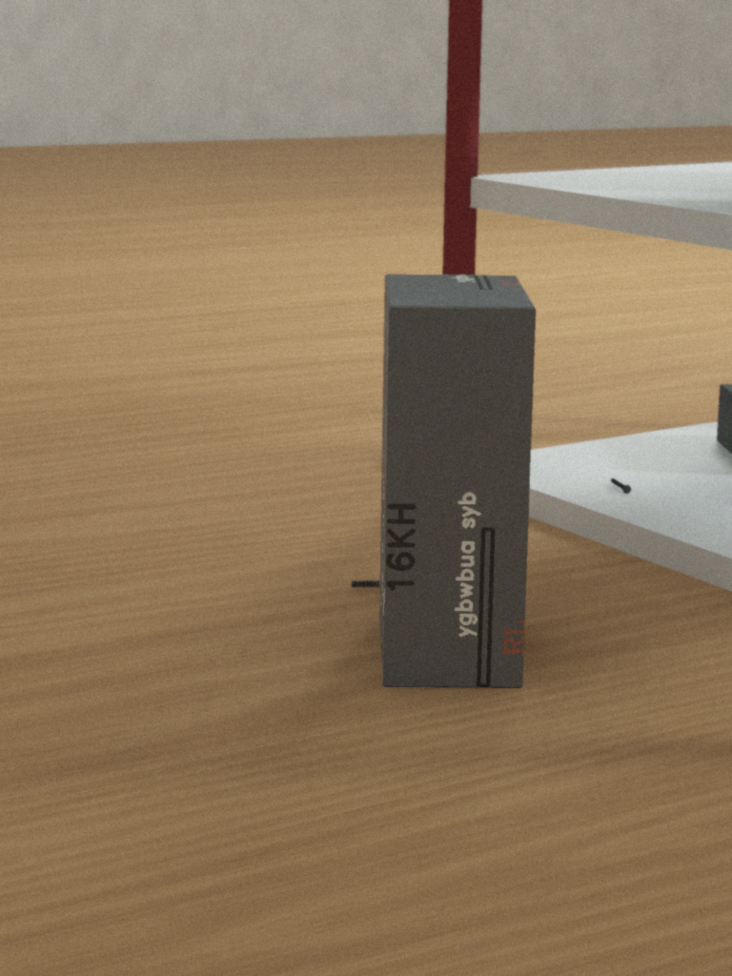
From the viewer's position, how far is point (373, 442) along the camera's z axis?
4.192 feet

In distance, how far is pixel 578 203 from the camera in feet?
3.38

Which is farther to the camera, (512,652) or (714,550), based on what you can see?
(714,550)

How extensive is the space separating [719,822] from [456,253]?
49.9 cm

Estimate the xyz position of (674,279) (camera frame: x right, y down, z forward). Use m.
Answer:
(0.330, -0.223, 2.029)

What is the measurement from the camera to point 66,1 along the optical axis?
3.60 m

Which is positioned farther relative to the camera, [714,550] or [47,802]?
[714,550]

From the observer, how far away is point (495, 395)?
0.80 metres

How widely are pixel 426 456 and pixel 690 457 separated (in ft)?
1.36

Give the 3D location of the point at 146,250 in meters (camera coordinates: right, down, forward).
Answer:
(-0.255, -0.276, 2.204)

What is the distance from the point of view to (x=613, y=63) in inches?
167.97

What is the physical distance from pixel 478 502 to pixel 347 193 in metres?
2.10

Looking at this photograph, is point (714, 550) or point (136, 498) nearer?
point (714, 550)

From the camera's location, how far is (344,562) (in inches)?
39.70

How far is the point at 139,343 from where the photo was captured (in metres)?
1.62

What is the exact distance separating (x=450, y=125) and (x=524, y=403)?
35.1 cm

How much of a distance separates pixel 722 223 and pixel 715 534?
170 mm

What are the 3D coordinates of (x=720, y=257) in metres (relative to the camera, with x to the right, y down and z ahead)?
(0.411, -0.267, 2.204)

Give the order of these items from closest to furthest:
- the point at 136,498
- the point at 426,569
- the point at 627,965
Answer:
the point at 627,965
the point at 426,569
the point at 136,498

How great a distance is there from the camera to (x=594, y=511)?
1052mm

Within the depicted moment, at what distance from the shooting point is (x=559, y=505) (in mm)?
1077

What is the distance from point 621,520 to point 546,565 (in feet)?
0.18

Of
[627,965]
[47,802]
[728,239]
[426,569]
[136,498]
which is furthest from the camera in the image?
[136,498]
